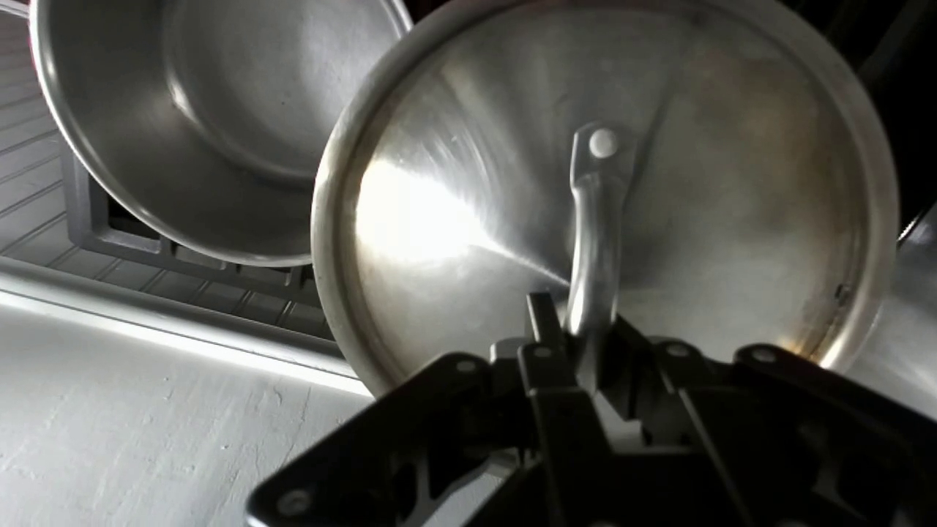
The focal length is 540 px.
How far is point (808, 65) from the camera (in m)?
0.160
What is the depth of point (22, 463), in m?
0.374
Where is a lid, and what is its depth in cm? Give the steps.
Position in the image: (759, 211)
Endpoints: (313, 203), (891, 168)
Size in the image = √((891 − 313)² + (203 − 168)²) = 579 px
Actual size ≈ 18.7 cm
Depth = focal length × actual size ÷ size in the image = 540 × 18.7 ÷ 579 = 17.4 cm
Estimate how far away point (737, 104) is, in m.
0.165
